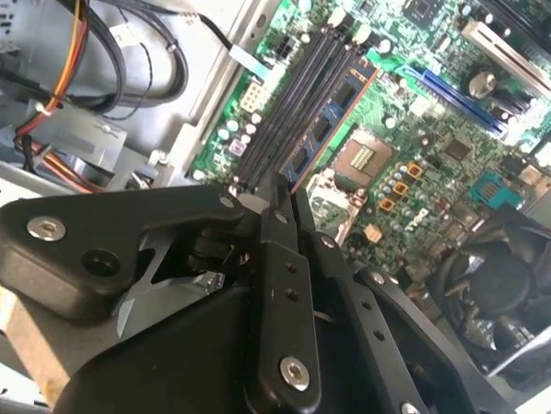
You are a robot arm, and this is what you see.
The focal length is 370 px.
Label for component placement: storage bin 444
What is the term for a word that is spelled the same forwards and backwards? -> Such a word is called a palindrome.
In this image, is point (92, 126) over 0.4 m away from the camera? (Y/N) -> N.
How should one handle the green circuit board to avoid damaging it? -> Hold it by the edges and avoid static discharge
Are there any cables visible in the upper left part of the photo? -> Yes, several cables are visible there.
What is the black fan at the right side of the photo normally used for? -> Cooling computer components
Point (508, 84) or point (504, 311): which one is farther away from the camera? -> Point (508, 84).
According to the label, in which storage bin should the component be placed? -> The component should be placed in storage bin 444.
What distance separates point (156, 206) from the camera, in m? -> 0.091 m.
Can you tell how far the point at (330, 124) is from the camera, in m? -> 0.287 m.
